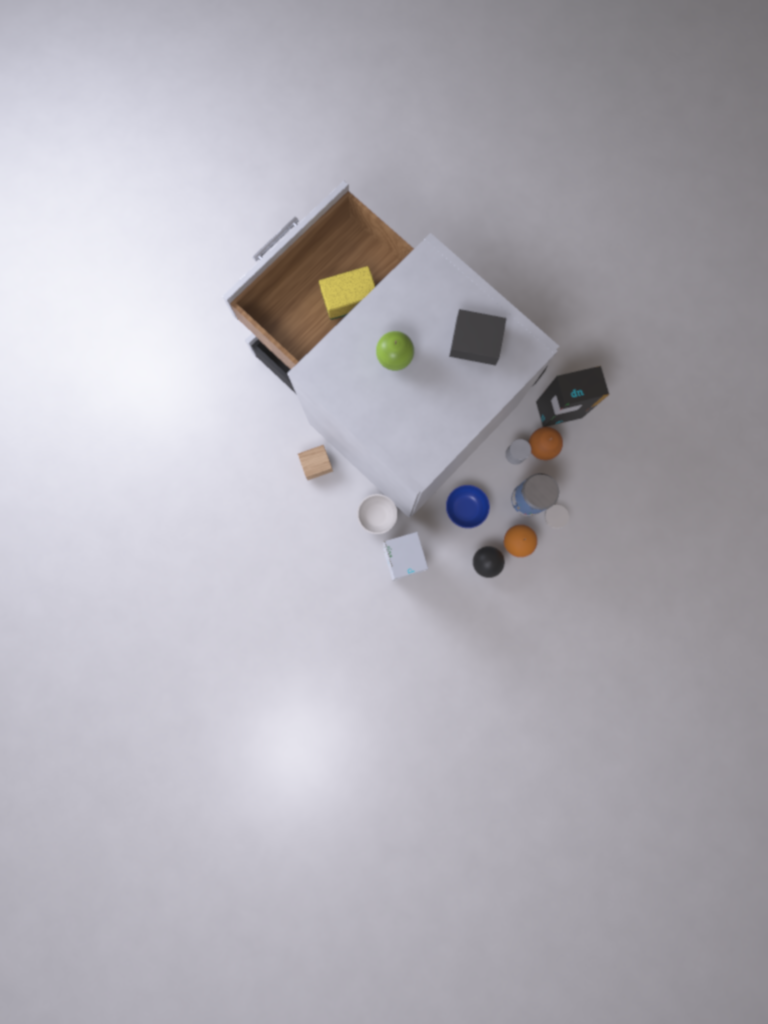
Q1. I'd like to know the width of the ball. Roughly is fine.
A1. Approx. 6 cm

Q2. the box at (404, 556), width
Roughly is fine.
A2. Approx. 6 cm

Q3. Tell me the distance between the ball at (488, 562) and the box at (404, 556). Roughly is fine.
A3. Approx. 22 cm

